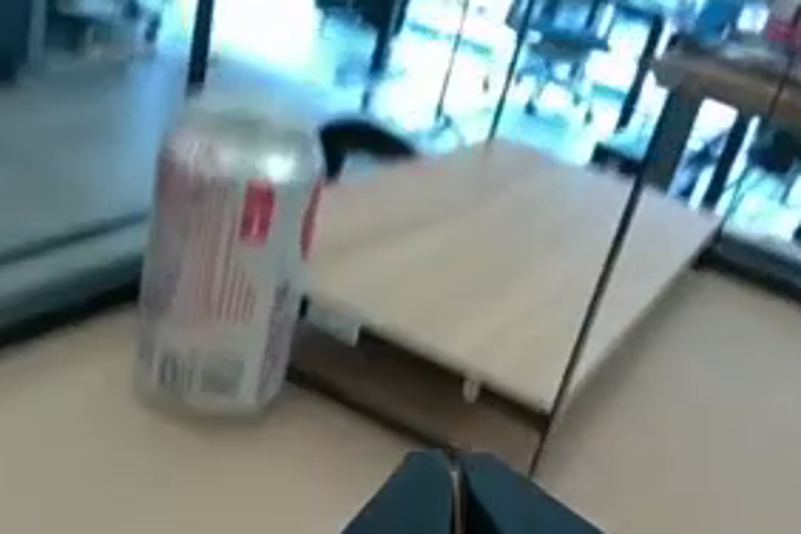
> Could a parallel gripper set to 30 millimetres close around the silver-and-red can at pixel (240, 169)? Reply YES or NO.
NO
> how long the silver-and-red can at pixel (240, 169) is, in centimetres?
12.6 centimetres
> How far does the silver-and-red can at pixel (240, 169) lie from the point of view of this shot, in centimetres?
34.5 centimetres
